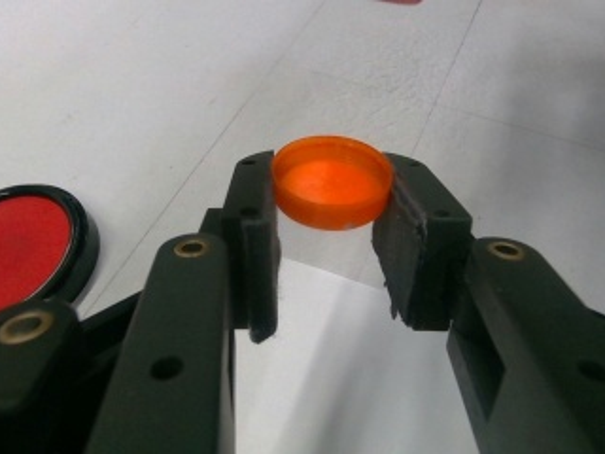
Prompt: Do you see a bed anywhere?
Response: No

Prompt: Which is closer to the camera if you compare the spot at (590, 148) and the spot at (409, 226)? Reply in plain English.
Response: That would be the spot at (409, 226).

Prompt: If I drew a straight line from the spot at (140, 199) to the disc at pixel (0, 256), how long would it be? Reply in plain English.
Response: They're about 5.9 centimetres apart.

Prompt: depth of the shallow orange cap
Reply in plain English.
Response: Roughly 8.8 centimetres.

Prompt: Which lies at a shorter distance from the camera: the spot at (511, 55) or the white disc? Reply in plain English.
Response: I can't spot any white disc.

